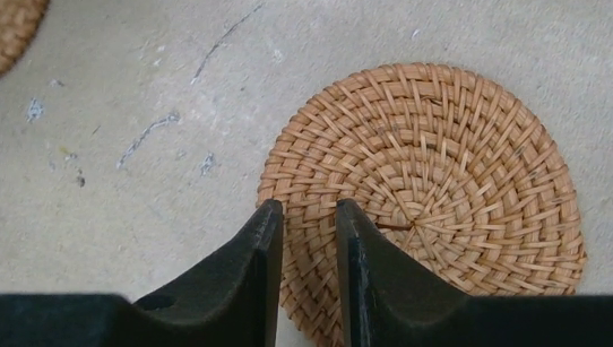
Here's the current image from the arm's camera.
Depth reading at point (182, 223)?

170mm

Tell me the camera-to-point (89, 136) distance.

176mm

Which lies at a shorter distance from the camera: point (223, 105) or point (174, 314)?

point (174, 314)

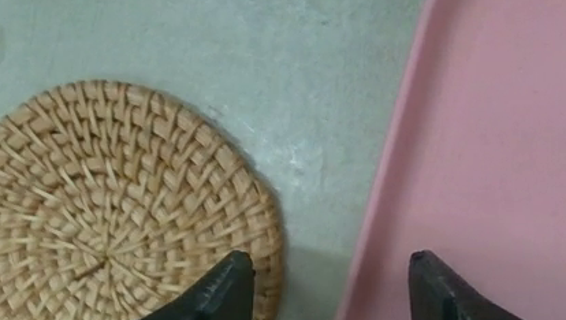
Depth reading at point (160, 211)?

166mm

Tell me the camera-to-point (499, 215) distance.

145mm

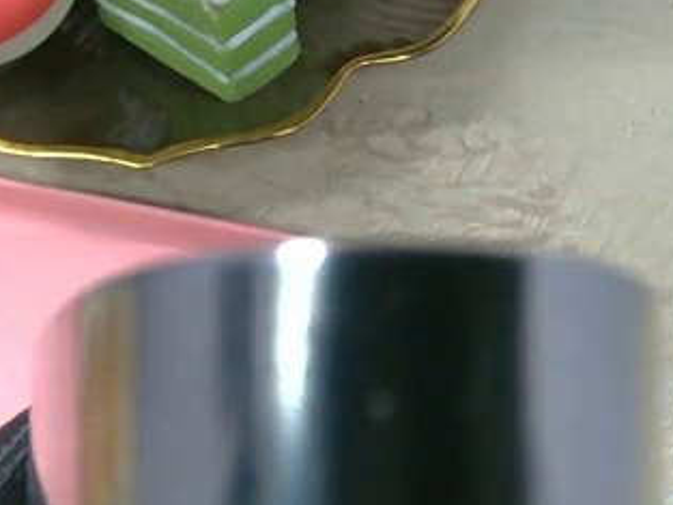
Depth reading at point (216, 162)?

292mm

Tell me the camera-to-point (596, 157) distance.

290mm

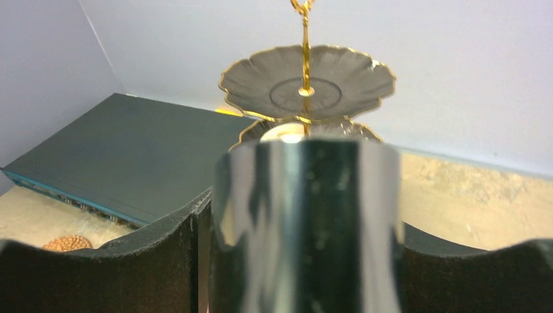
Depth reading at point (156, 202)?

450mm

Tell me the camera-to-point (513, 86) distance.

440mm

